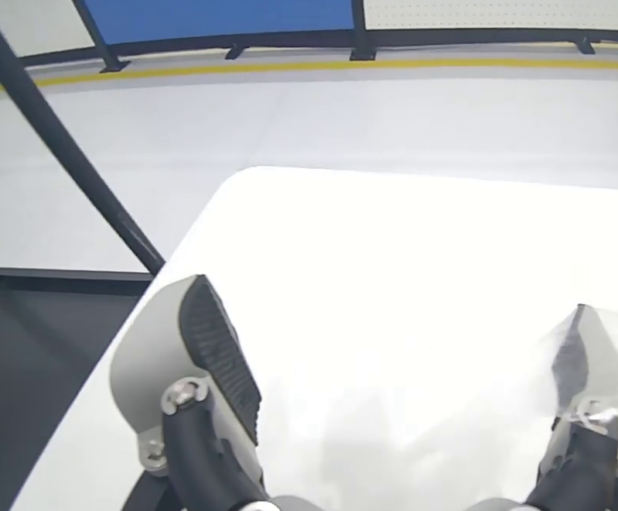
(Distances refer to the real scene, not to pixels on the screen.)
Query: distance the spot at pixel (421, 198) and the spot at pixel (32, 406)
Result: approximately 53.8cm
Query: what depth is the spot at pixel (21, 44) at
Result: approximately 206.2cm
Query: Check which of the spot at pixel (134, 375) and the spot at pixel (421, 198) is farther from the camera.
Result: the spot at pixel (421, 198)
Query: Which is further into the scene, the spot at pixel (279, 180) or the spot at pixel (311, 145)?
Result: the spot at pixel (311, 145)
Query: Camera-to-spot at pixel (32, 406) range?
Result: approximately 50.5cm
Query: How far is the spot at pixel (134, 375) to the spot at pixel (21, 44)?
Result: approximately 260.6cm
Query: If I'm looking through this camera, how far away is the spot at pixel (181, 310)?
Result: approximately 10.2cm
